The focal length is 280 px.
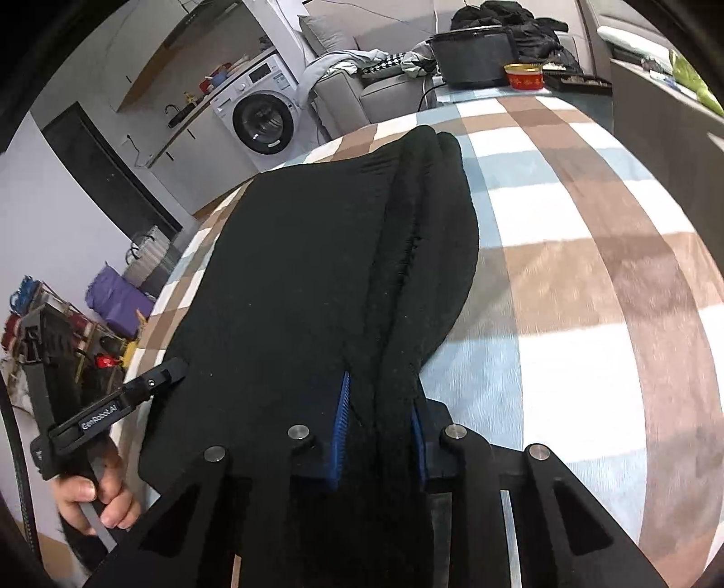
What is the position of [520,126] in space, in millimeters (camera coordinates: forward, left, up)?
(264, -193, 240)

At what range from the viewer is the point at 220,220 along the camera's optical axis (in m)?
0.435

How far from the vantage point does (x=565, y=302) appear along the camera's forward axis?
13.3 centimetres

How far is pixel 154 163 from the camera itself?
2001mm

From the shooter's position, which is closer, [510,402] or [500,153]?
[510,402]

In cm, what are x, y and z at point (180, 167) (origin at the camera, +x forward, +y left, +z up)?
(212.6, 203.3, 151.7)

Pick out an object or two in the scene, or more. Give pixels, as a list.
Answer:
- rack [68,316]

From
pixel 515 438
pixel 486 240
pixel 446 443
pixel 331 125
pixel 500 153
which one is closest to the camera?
pixel 446 443

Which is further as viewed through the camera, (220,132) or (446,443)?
(220,132)

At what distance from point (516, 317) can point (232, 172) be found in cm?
289.3

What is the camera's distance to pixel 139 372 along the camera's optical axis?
0.921 feet

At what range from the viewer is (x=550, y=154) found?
0.213 m

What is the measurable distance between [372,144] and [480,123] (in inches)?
6.44

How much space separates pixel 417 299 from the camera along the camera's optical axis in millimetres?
148

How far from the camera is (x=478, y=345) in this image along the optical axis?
14.1cm

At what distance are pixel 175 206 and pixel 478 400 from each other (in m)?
3.598

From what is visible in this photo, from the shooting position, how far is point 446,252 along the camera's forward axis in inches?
6.51

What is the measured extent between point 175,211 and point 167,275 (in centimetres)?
189.2
